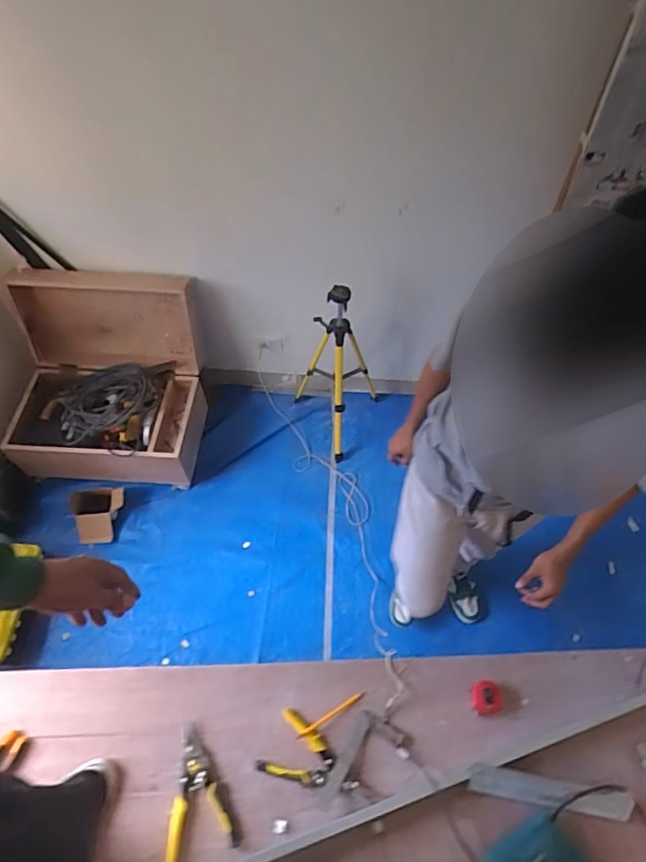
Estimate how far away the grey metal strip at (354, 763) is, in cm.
109.1
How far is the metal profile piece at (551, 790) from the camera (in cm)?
103.7
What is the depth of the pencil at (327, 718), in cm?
114.1
